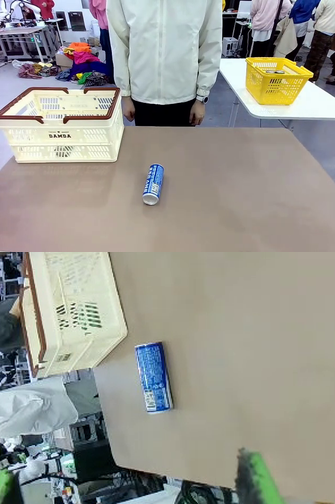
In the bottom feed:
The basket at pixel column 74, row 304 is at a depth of 903 millimeters.
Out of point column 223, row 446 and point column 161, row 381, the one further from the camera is point column 161, row 381.
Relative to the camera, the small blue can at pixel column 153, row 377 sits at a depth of 778 millimeters.
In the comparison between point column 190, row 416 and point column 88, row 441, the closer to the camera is point column 190, row 416.
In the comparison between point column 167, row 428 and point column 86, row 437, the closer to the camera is point column 167, row 428.
